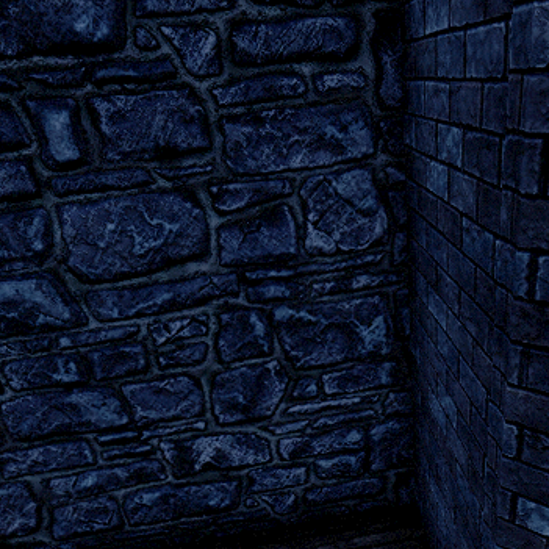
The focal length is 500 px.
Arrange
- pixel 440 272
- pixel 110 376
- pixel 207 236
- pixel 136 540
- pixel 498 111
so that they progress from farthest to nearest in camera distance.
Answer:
pixel 136 540
pixel 110 376
pixel 207 236
pixel 440 272
pixel 498 111

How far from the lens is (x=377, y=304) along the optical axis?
3.55m

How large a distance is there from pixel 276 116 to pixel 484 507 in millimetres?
2507

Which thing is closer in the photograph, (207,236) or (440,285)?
(440,285)

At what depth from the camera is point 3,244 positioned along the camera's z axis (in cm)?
338

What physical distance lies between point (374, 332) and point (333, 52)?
6.07ft

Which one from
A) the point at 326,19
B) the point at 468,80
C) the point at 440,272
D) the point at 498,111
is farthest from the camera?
the point at 326,19

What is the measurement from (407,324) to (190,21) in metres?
2.34

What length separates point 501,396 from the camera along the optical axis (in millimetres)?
1971

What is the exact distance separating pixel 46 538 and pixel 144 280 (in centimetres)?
249

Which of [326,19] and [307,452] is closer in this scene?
[326,19]

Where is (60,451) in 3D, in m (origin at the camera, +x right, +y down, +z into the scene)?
(-1.59, 1.36, 3.92)

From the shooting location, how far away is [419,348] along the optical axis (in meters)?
3.37

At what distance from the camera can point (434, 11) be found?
93.4 inches

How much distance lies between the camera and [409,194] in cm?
320

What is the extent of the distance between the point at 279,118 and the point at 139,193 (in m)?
0.97

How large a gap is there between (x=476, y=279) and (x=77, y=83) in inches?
95.2

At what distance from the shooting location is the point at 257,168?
3.22 m

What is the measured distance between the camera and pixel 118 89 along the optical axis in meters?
3.08

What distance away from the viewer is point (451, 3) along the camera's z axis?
215 cm

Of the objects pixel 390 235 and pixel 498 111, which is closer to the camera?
pixel 498 111

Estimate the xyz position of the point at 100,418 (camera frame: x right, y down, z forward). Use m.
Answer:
(-1.26, 1.09, 3.83)

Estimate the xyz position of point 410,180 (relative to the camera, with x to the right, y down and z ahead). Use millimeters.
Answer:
(867, -577, 3121)
